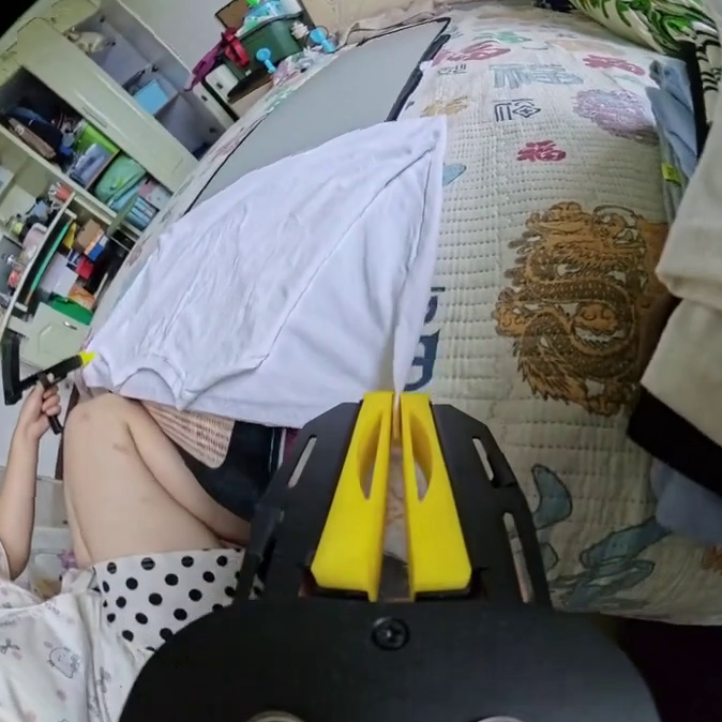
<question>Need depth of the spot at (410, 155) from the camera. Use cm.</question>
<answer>~25.4 cm</answer>
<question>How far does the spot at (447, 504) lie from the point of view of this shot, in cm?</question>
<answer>~6.9 cm</answer>
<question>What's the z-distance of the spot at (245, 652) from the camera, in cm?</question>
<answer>~3.6 cm</answer>
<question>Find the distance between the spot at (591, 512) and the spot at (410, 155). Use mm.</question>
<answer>~310 mm</answer>
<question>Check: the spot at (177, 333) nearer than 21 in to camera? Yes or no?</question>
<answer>Yes</answer>
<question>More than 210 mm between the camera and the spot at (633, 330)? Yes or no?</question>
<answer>No</answer>
